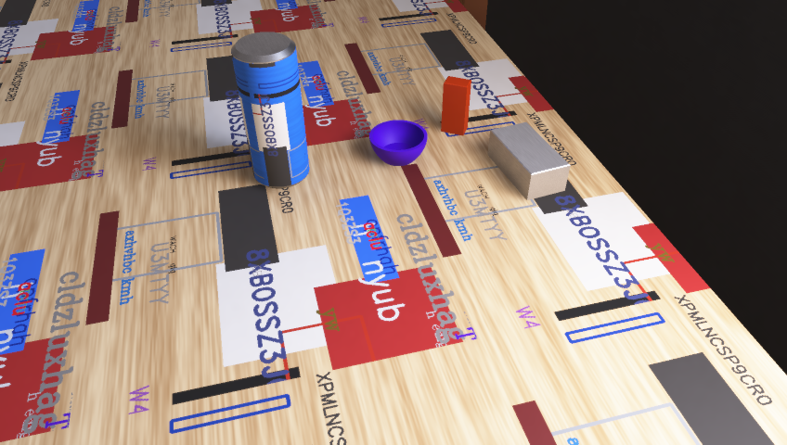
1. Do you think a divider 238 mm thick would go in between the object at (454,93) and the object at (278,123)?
No
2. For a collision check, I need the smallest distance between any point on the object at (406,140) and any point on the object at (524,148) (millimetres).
60 mm
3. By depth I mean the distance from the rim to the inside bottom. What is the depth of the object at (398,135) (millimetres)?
20 mm
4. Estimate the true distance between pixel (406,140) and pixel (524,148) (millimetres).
121 mm
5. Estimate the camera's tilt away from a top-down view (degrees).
49 deg
